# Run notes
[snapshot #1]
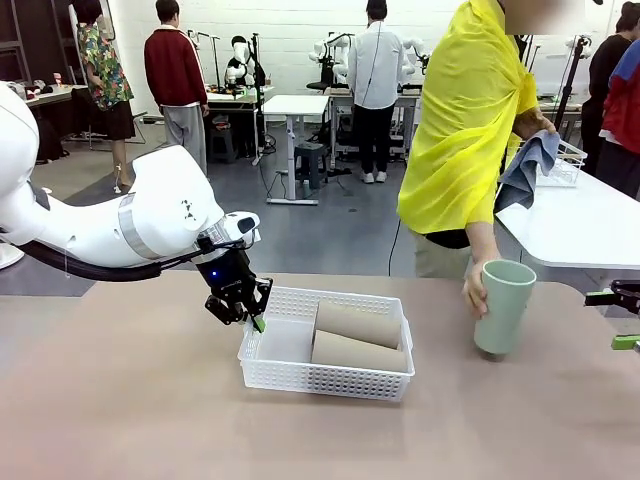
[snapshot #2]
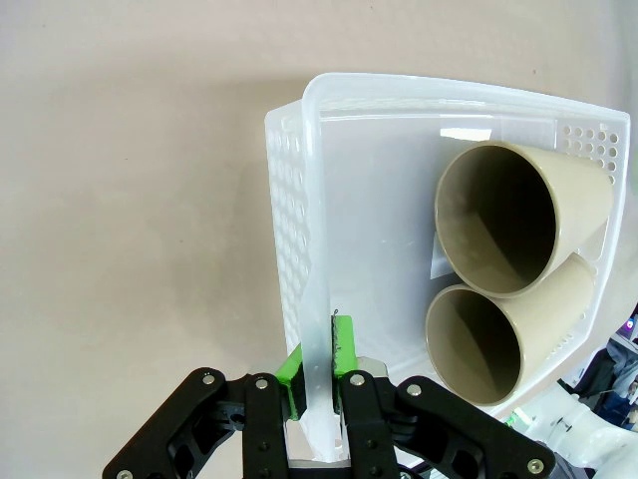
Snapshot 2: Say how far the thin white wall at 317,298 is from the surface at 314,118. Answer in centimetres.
5.9
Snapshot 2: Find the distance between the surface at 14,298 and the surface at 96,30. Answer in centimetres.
15.7
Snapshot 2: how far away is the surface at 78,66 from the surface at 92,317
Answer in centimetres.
13.9
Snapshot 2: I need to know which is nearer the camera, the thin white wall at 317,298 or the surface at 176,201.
thin white wall at 317,298
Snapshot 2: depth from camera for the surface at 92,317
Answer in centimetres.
18.0
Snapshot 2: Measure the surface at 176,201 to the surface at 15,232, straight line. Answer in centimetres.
9.9
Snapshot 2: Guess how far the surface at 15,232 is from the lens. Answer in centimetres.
14.9
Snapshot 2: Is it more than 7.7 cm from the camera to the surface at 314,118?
Yes.
